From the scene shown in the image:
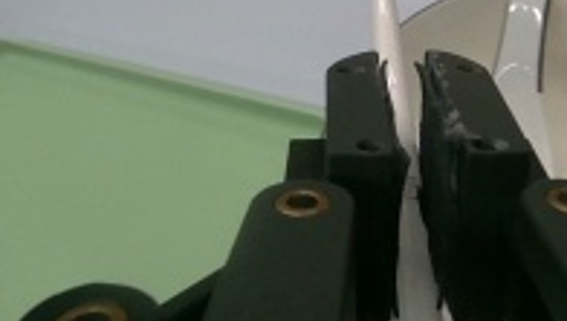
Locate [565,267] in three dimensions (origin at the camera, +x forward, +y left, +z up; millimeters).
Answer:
(62, -29, -11)

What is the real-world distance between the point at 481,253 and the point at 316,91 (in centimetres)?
25.4

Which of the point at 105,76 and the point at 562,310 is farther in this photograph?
the point at 105,76

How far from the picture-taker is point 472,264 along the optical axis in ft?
0.275

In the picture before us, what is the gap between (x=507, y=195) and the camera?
7.9 centimetres

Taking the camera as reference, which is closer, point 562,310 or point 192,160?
point 562,310

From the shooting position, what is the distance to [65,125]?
0.430 meters

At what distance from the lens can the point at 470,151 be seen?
0.257 ft

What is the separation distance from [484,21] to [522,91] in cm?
2.9

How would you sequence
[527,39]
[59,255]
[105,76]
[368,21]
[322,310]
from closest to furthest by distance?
[322,310] < [527,39] < [368,21] < [59,255] < [105,76]

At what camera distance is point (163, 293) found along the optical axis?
0.316m

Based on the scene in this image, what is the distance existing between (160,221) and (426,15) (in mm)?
186

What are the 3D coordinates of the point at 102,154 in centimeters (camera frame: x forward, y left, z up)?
(39.4, 10.6, 0.4)

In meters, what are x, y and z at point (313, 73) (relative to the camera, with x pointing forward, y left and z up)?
(0.339, -0.017, 0.047)

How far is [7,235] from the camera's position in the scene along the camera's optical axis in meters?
0.405

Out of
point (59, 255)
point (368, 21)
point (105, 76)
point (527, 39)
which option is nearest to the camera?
point (527, 39)

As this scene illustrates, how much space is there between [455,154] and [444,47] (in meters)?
0.153

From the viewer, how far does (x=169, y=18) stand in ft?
1.428

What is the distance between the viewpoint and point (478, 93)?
9.4 centimetres

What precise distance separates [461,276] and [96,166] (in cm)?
33.5

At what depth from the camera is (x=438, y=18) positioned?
0.728 ft

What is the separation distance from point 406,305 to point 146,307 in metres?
0.042
